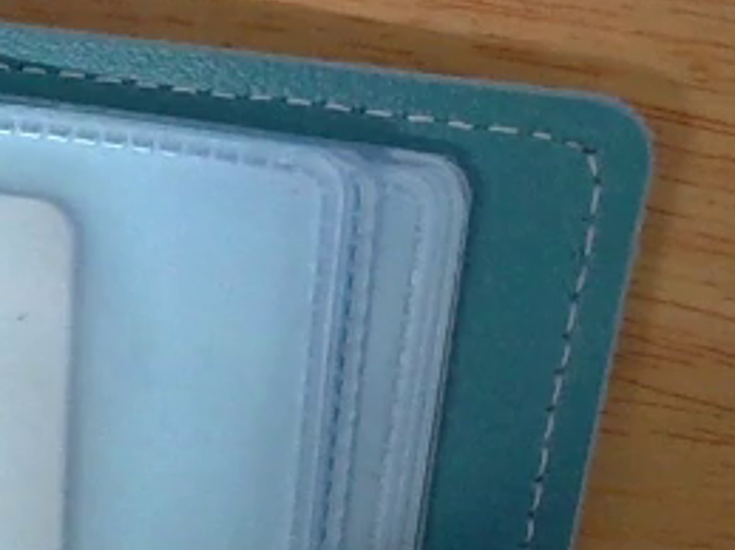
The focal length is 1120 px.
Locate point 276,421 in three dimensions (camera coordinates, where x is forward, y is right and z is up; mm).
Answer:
(87, -7, -12)

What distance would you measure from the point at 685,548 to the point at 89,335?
51mm

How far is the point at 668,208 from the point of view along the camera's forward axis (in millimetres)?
87

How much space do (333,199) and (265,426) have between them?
1.9 centimetres

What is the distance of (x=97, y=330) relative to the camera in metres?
0.087

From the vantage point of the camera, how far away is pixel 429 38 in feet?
0.292

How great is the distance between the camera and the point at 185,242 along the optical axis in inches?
3.35

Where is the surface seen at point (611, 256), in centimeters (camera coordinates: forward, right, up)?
(8.7, 1.8, 0.1)

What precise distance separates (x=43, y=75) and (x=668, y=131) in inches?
1.95

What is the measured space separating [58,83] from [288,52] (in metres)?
0.019

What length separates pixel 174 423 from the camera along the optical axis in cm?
8.8

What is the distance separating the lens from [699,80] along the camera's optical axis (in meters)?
0.085

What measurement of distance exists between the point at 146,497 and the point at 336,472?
1.6cm

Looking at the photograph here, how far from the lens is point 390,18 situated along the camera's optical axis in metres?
0.089

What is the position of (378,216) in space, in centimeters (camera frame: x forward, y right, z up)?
(8.5, 0.1, 0.4)

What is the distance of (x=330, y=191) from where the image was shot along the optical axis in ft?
0.275

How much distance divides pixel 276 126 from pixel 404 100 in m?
0.010

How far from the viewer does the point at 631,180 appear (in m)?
0.086
